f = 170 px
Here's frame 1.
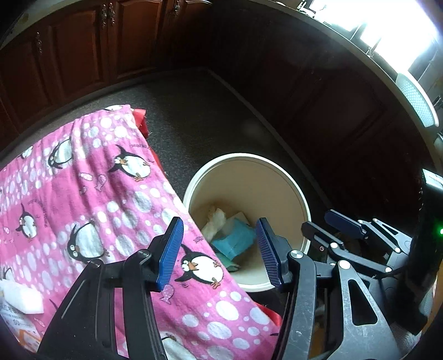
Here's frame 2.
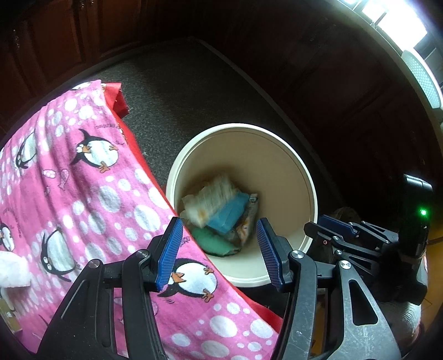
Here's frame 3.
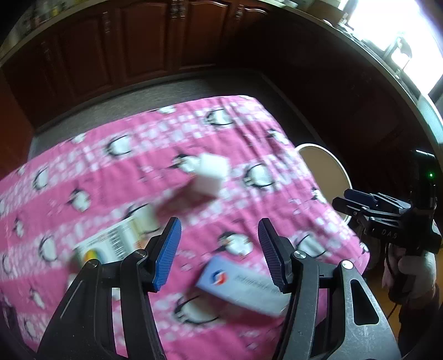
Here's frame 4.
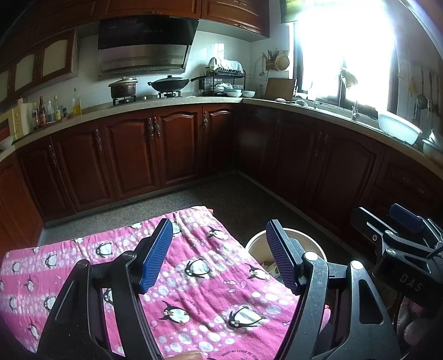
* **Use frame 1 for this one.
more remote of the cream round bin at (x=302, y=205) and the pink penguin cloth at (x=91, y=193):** cream round bin
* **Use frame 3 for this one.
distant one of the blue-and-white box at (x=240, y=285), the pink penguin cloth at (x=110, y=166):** pink penguin cloth
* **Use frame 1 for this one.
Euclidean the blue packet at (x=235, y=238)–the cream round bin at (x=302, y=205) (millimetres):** 201
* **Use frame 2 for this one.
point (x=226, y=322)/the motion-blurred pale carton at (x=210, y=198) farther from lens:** motion-blurred pale carton at (x=210, y=198)
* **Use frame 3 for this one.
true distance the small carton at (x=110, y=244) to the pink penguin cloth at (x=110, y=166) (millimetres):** 129
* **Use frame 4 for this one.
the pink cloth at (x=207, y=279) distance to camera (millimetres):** 297
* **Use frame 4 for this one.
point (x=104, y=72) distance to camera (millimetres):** 1049
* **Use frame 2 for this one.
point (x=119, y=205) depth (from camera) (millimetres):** 105
